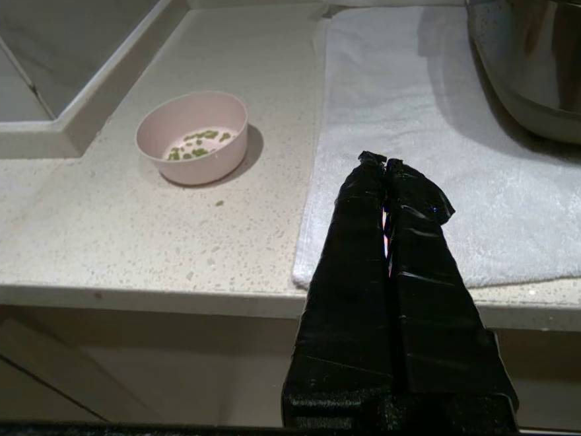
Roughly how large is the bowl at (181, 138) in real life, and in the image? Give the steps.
Actual size ≈ 12.2 cm
Edge pixels: (135, 138), (247, 138)
Size in pixels = 247 - 135 = 112 px
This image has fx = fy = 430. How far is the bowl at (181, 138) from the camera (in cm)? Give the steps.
Depth = focal length * actual size / size in pixels = 430 * 12.2 / 112 = 46.8 cm
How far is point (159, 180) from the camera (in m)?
0.474
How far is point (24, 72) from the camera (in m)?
0.455
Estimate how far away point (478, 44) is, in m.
0.479
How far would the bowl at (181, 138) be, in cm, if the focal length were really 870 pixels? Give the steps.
Depth = focal length * actual size / size in pixels = 870 * 12.2 / 112 = 94.8 cm
